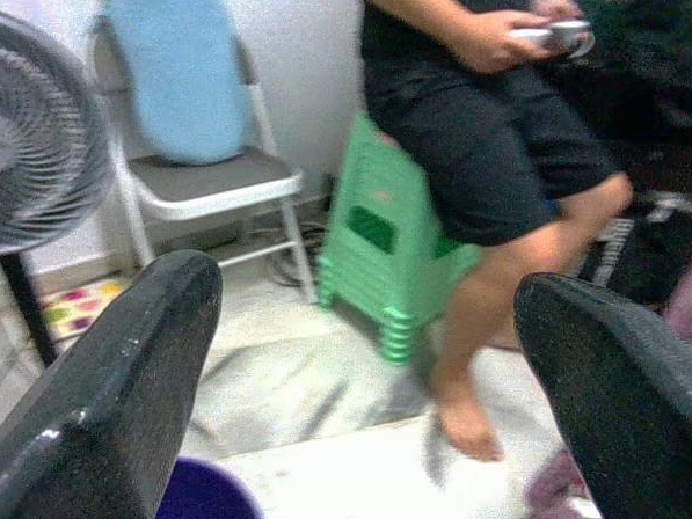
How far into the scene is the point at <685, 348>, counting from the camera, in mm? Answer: 67 mm or so.
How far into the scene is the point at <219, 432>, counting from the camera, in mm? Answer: 949 mm or so.
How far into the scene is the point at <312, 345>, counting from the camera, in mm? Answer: 1180 mm or so.
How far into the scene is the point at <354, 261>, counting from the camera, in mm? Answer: 1151 mm or so.
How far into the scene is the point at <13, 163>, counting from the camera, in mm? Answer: 507 mm or so.
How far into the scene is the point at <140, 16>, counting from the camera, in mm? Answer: 1032 mm or so.
